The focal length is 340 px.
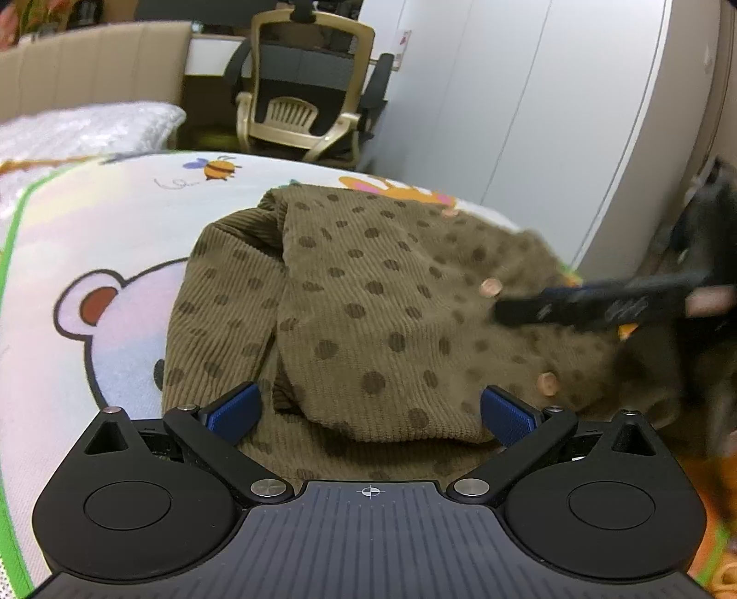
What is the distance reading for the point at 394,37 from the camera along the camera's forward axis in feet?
4.134

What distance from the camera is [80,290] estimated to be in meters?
0.162

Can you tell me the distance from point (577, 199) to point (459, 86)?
61.6 centimetres

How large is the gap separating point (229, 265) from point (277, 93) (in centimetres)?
120.1

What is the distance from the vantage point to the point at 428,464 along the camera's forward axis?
135 mm

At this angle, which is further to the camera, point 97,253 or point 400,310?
point 97,253

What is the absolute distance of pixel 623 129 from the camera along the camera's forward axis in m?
0.552

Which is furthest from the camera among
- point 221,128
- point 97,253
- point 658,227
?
point 221,128

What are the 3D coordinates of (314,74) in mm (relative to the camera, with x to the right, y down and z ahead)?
(-219, -926, 1156)

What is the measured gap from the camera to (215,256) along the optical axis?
20.5 cm

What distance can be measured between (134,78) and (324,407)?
4.397 ft

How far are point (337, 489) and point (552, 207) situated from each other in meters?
0.905

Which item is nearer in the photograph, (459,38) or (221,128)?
(459,38)

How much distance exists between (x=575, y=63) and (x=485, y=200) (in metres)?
0.517

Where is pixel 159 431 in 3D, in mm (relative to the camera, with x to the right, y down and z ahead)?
(-60, 36, 81)

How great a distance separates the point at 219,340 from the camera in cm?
15.8

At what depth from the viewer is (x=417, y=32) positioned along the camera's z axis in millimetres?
1147

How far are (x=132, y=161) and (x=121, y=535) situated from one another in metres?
0.438

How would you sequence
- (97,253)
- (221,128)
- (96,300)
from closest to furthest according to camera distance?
(96,300)
(97,253)
(221,128)

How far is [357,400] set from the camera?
0.433 ft

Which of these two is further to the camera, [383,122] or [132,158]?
[383,122]

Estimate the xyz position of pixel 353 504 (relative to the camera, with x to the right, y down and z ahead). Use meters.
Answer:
(-0.003, 0.038, 0.058)

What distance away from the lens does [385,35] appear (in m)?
1.250
